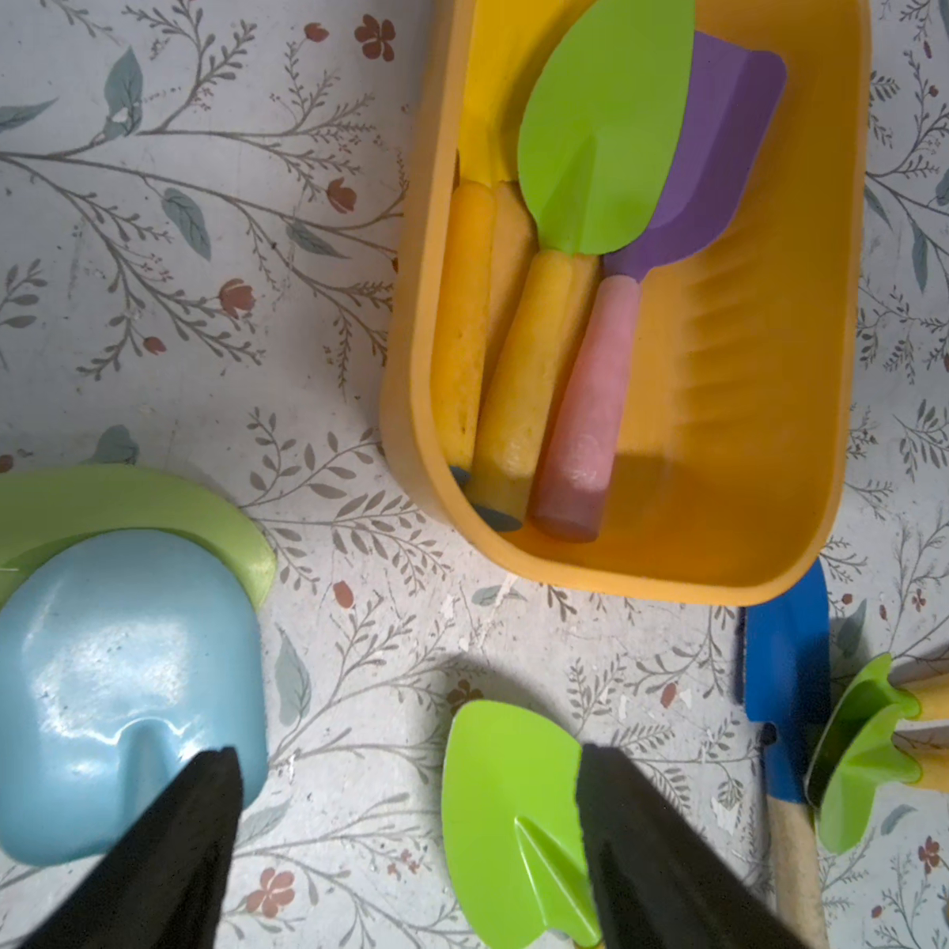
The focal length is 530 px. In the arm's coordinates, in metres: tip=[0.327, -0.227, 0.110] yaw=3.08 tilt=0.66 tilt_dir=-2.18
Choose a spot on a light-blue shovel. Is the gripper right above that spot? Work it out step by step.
Light-blue shovel: pixel (120, 656)
Going straight down, the gripper lands at: (298, 653)
Offset right in the image: about -0.053 m
Offset up in the image: about 0.006 m
Image right, in the arm's axes = (cos(yaw), sin(yaw)) = (cos(3.08), sin(3.08)) = (-0.998, 0.062)
Image up, in the arm's axes = (-sin(yaw), cos(yaw)) = (-0.062, -0.998)
Move = offset right * image right + offset up * image up = -0.053 * (-0.998, 0.062) + 0.006 * (-0.062, -0.998) = (0.053, -0.009) m
New position = tip + move = (0.327, -0.227) + (0.053, -0.009) = (0.380, -0.236) m
Length of the move = sqrt(0.053^2 + (-0.009)^2) = 0.054 m
Lined up (within 0.02 m)? 0.054 >= 0.02, so no
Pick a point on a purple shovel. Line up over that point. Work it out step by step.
Purple shovel: pixel (703, 146)
Going straight down, the gripper lands at: (298, 653)
Offset right in the image: about 0.163 m
Offset up in the image: about 0.190 m
Image right, in the arm's axes = (cos(yaw), sin(yaw)) = (cos(3.08), sin(3.08)) = (-0.998, 0.062)
Image up, in the arm's axes = (-sin(yaw), cos(yaw)) = (-0.062, -0.998)
Move = offset right * image right + offset up * image up = 0.163 * (-0.998, 0.062) + 0.190 * (-0.062, -0.998) = (-0.174, -0.180) m
New position = tip + move = (0.327, -0.227) + (-0.174, -0.180) = (0.153, -0.407) m
Length of the move = sqrt((-0.174)^2 + (-0.180)^2) = 0.250 m
Lined up already (within 0.02 m)? 0.250 >= 0.02, so no
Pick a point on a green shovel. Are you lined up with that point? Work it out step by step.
Green shovel: pixel (499, 779)
Going straight down, the gripper lands at: (298, 653)
Offset right in the image: about 0.074 m
Offset up in the image: about -0.048 m
Image right, in the arm's axes = (cos(yaw), sin(yaw)) = (cos(3.08), sin(3.08)) = (-0.998, 0.062)
Image up, in the arm's axes = (-sin(yaw), cos(yaw)) = (-0.062, -0.998)
Move = offset right * image right + offset up * image up = 0.074 * (-0.998, 0.062) + (-0.048) * (-0.062, -0.998) = (-0.071, 0.052) m
New position = tip + move = (0.327, -0.227) + (-0.071, 0.052) = (0.256, -0.175) m
Length of the move = sqrt((-0.071)^2 + 0.052^2) = 0.088 m
Lined up (within 0.02 m)? 0.088 >= 0.02, so no
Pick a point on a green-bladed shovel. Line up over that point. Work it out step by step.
Green-bladed shovel: pixel (597, 133)
Going straight down, the gripper lands at: (298, 653)
Offset right in the image: about 0.109 m
Offset up in the image: about 0.183 m
Image right, in the arm's axes = (cos(yaw), sin(yaw)) = (cos(3.08), sin(3.08)) = (-0.998, 0.062)
Image up, in the arm's axes = (-sin(yaw), cos(yaw)) = (-0.062, -0.998)
Move = offset right * image right + offset up * image up = 0.109 * (-0.998, 0.062) + 0.183 * (-0.062, -0.998) = (-0.120, -0.176) m
New position = tip + move = (0.327, -0.227) + (-0.120, -0.176) = (0.207, -0.403) m
Length of the move = sqrt((-0.120)^2 + (-0.176)^2) = 0.213 m
Lined up already (within 0.02 m)? 0.213 >= 0.02, so no
